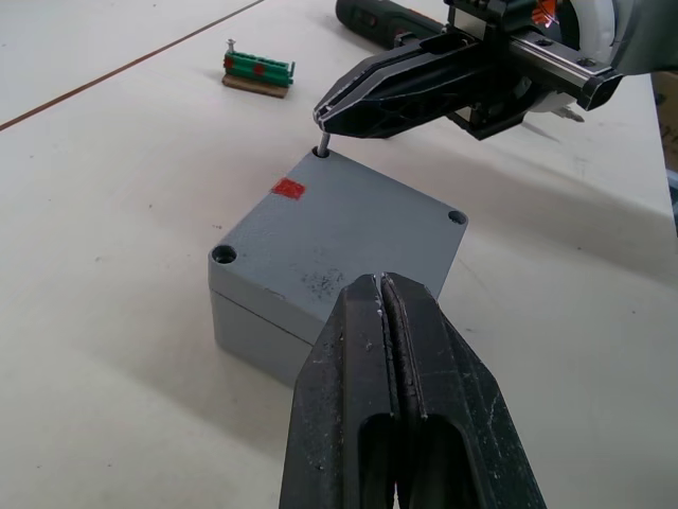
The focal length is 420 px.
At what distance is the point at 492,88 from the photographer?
171mm

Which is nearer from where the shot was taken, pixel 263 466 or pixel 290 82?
pixel 263 466

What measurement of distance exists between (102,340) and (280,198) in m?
0.090

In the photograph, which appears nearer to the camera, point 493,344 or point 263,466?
point 263,466

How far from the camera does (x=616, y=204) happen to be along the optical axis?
0.995 feet

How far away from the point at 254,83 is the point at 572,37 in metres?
0.196

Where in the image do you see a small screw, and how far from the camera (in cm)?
[323,144], 17.2 cm

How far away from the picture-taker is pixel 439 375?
0.062 metres

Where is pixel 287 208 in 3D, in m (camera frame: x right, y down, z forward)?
(-0.018, -0.016, 0.151)

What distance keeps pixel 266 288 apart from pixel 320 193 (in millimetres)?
48

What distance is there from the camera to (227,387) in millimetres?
161

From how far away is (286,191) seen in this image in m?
0.156

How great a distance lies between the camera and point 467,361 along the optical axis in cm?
6.6

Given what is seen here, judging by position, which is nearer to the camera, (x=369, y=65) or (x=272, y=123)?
(x=369, y=65)

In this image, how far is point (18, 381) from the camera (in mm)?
148

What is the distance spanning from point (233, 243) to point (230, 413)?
0.215ft

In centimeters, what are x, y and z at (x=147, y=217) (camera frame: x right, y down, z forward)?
(-9.4, -1.7, 20.5)

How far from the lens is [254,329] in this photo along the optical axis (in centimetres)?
14.7
